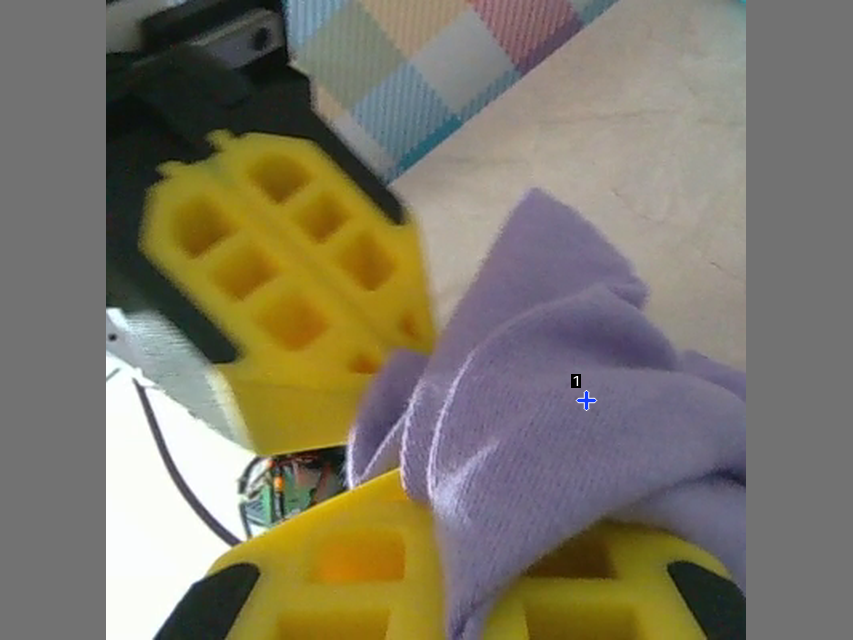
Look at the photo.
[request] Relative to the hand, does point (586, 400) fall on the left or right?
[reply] Right
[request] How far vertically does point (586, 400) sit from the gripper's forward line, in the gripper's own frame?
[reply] 2.7 centimetres up
